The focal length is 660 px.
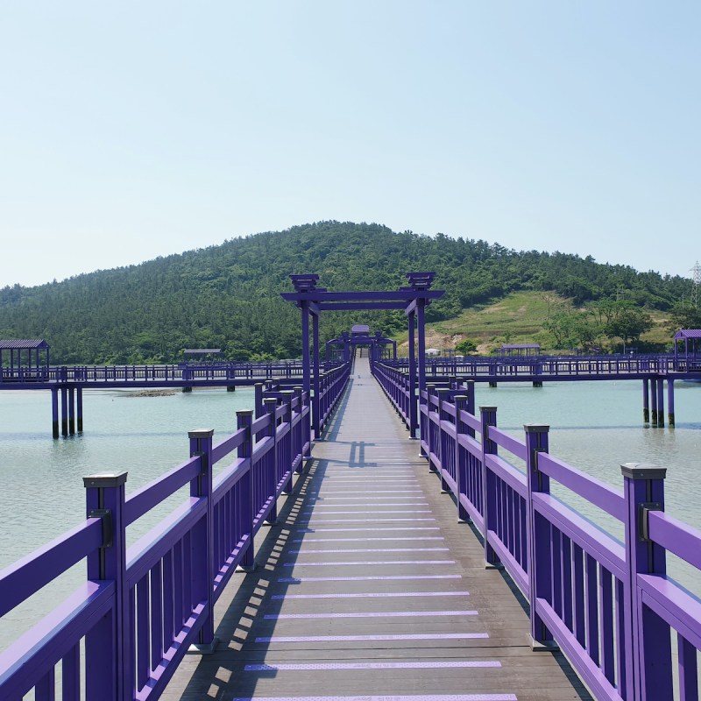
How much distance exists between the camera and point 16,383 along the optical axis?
30.0 meters

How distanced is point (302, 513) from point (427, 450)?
139 inches

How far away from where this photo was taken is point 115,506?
2.46m

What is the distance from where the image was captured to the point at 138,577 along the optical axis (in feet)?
8.86

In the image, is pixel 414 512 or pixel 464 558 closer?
pixel 464 558

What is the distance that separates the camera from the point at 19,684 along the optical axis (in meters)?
1.73

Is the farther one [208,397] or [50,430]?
[208,397]

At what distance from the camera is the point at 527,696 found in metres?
3.26

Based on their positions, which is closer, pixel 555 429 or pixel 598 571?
pixel 598 571

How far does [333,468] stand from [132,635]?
7872 mm

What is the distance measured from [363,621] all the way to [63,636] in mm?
2578

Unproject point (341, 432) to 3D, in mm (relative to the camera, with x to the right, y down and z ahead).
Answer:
(-211, 1875, 15195)

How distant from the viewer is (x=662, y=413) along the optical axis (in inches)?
1129

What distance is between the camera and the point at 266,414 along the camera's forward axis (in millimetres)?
6465

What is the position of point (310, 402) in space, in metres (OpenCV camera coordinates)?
(-0.78, 1.02, 13.00)

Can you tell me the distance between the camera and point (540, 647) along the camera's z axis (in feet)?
12.4

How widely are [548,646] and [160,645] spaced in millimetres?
2143

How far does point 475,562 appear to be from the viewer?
18.1ft

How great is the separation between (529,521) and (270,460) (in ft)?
10.9

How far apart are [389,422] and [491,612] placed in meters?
12.7

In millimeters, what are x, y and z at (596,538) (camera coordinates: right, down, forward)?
(1037, 793, 2801)

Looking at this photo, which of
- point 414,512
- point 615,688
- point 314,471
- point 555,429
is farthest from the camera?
point 555,429

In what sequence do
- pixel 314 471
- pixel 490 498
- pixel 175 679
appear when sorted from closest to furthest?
pixel 175 679 < pixel 490 498 < pixel 314 471
